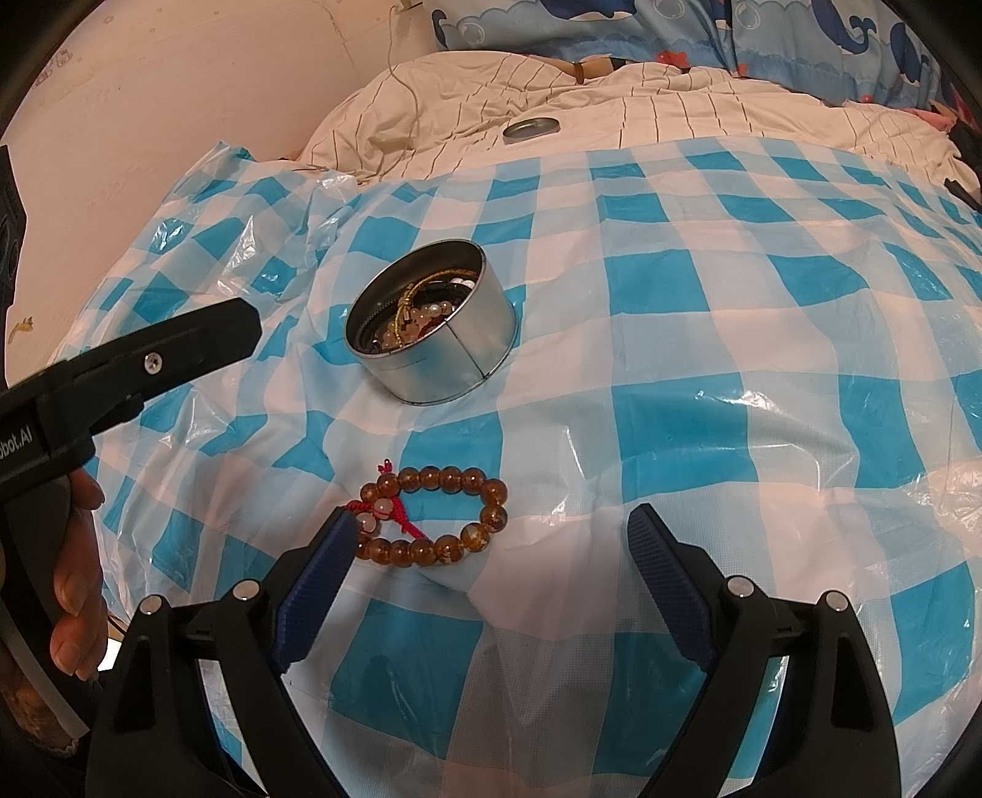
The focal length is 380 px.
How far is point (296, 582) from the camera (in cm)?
7.2
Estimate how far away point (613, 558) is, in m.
0.12
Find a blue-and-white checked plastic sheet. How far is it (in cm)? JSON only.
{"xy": [748, 347], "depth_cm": 14.3}
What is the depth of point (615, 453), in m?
0.15
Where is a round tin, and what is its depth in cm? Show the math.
Position in the image: (455, 356)
Edges: (365, 367), (500, 284)
Span in the image = √((500 − 365)² + (367 − 284)²) = 158 px
Physical span ≈ 8.8 cm
Distance = focal length × physical span / span in the image = 380 × 8.8 / 158 = 21.2 cm
